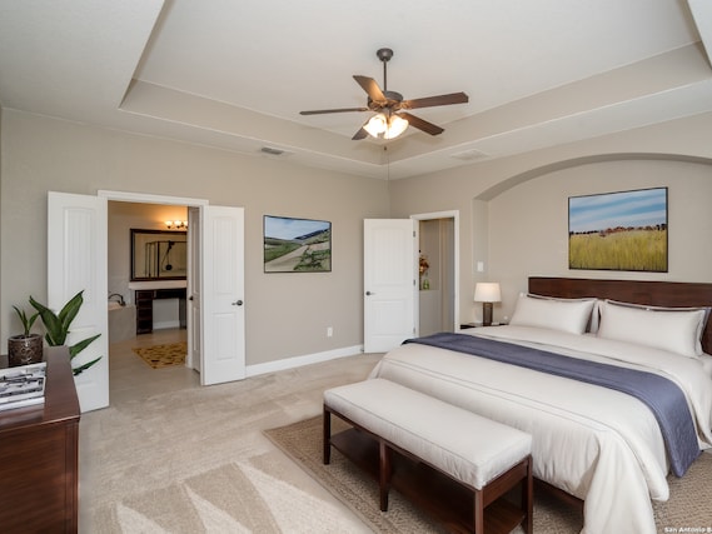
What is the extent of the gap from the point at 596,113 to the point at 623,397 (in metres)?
2.39

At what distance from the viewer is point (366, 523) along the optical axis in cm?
205

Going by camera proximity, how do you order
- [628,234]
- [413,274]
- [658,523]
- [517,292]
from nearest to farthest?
[658,523] < [628,234] < [517,292] < [413,274]

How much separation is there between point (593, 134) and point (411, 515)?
3.70 m

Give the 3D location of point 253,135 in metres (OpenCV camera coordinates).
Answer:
(-1.05, -1.36, 4.07)

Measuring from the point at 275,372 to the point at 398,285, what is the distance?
2054 millimetres

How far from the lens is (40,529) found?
4.57 ft

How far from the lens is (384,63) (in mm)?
3009

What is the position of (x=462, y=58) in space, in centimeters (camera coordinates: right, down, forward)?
(83, -162, 299)

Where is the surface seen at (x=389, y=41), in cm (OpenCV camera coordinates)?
(25, -161, 278)

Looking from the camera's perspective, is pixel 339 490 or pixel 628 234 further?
pixel 628 234

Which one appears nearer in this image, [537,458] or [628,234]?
[537,458]

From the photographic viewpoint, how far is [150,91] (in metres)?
3.51

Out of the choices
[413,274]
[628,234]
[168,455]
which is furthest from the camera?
[413,274]

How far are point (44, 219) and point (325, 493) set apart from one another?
10.9 feet

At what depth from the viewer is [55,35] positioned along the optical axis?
7.55 feet

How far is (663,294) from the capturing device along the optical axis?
11.6 feet

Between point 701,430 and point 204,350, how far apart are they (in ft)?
14.1

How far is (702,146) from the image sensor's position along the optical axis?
3138 mm

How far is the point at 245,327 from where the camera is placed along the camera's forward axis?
185 inches

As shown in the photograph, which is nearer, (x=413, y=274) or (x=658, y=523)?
(x=658, y=523)

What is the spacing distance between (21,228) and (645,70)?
17.2 ft

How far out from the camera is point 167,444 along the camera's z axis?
9.76 ft
